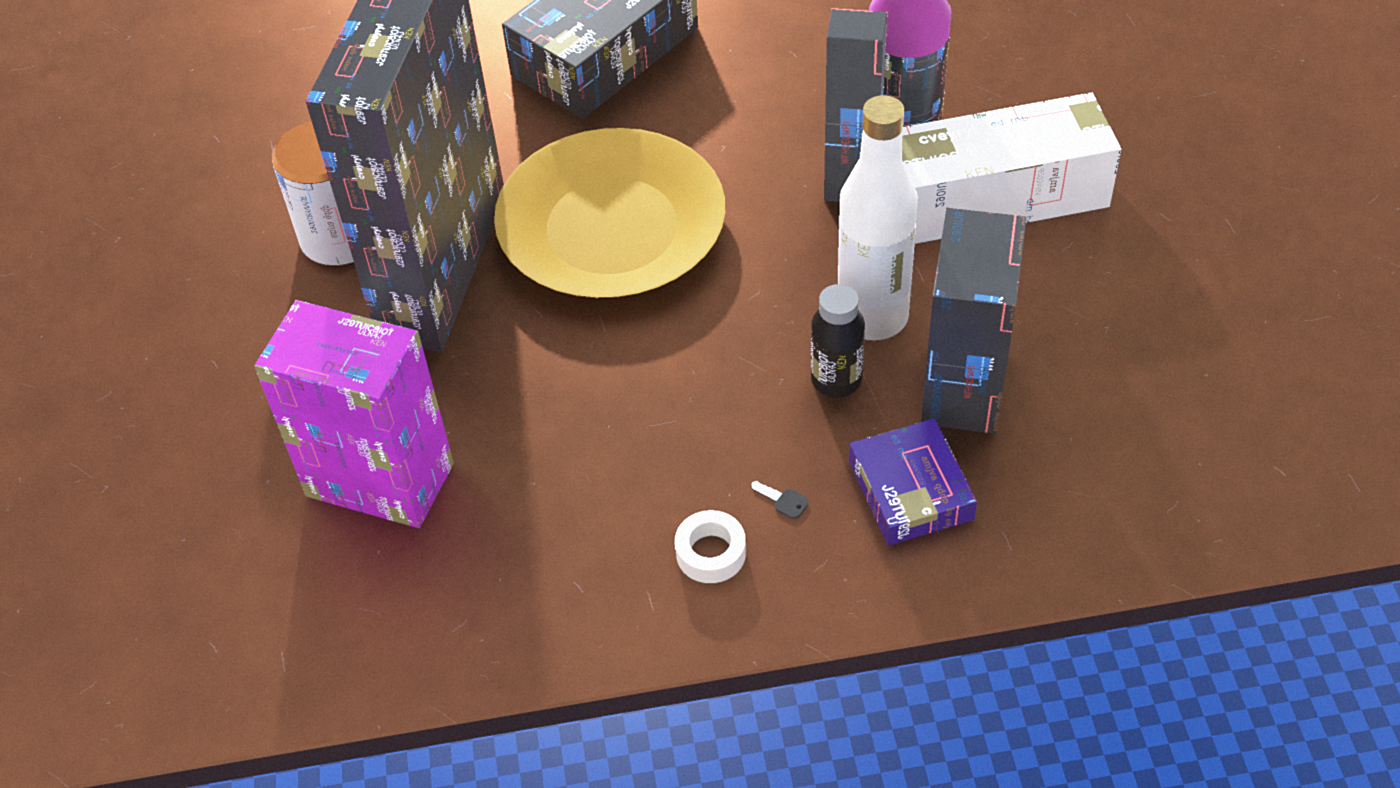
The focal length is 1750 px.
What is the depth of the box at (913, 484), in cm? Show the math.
True span ~ 8.7 cm
Edges: (889, 431), (935, 530)
Span in the image = sqrt((935 - 889)**2 + (530 - 431)**2) = 109 px
Depth = focal length * true span / span in the image = 1750 * 8.7 / 109 = 139.7 cm
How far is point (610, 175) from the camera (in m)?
1.57
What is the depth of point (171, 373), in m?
1.46
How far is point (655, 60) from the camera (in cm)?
166.5
